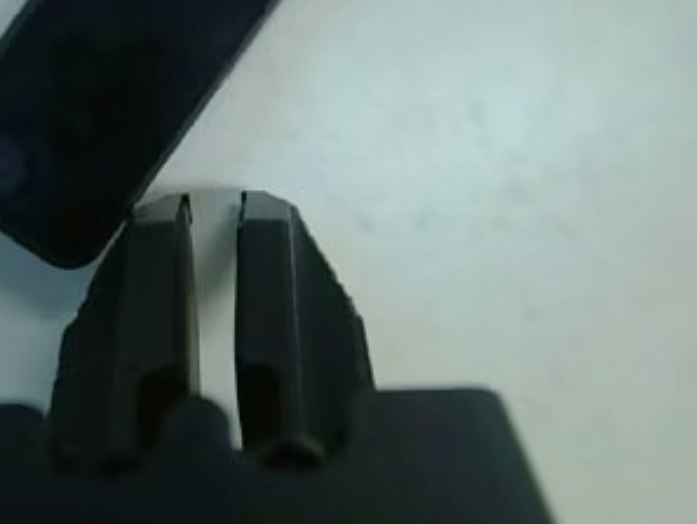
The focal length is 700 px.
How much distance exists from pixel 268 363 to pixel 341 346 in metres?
0.01

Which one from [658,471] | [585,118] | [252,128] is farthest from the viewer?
[658,471]

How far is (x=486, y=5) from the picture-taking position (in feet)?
0.41

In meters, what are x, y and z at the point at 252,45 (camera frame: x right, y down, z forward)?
(-0.016, -0.035, 0.112)

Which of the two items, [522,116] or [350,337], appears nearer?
[350,337]

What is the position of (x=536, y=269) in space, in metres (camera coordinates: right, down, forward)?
(0.034, 0.001, 0.139)

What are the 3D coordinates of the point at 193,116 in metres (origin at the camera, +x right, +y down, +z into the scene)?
(-0.023, -0.022, 0.102)

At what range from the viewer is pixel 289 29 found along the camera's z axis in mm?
114

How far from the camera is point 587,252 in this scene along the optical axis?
142mm

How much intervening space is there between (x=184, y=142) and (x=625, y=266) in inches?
3.47

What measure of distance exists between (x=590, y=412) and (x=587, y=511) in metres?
0.02

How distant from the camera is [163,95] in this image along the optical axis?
0.10 metres

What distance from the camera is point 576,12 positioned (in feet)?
0.43

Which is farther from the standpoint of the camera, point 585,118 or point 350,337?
point 585,118

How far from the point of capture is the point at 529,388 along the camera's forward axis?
145mm

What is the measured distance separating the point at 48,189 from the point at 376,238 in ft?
0.19

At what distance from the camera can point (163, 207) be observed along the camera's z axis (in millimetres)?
105

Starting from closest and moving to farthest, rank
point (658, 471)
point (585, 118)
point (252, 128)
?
point (252, 128)
point (585, 118)
point (658, 471)

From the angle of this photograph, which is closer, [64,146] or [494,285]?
[64,146]

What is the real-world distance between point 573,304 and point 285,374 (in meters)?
0.09

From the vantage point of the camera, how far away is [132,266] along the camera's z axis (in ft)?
0.29

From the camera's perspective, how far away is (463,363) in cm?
13.9

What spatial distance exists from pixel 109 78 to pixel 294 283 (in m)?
0.04
